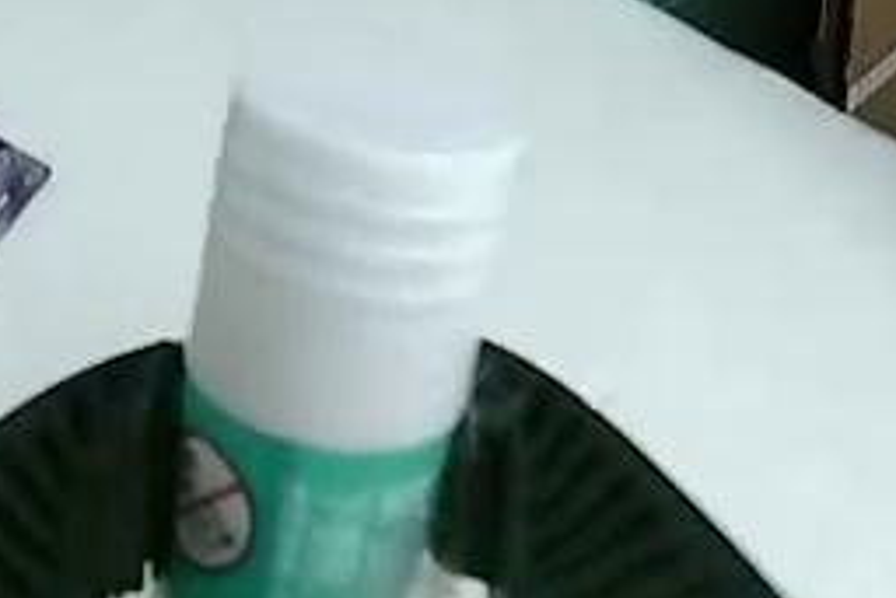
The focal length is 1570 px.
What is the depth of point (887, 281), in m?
0.50
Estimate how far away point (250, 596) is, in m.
0.13
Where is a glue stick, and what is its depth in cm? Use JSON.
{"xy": [362, 197], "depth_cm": 11.7}
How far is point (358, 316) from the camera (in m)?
0.12
